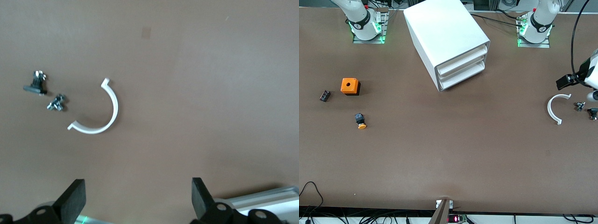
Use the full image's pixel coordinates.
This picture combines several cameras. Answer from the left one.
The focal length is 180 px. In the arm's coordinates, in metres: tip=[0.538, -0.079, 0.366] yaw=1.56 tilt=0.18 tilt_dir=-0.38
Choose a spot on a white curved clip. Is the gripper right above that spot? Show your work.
White curved clip: at (115, 107)
Where the gripper would land: (155, 102)
Gap right in the picture ≈ -0.117 m
Gap up in the picture ≈ -0.009 m
Picture right, in the arm's axes = (cos(yaw), sin(yaw)) = (cos(1.56), sin(1.56)) = (0.011, 1.000)
Picture up, in the arm's axes = (-sin(yaw), cos(yaw)) = (-1.000, 0.011)
Move = gap right × picture right + gap up × picture up = -0.117 × (0.011, 1.000) + (-0.009) × (-1.000, 0.011) = (0.008, -0.117) m
Target = tip + move = (0.538, -0.079) + (0.008, -0.117) = (0.546, -0.196) m
Length of the move = √(0.008² + (-0.117)²) = 0.117 m
Lined up (within 0.02 m)? 0.117 ≥ 0.02, so no
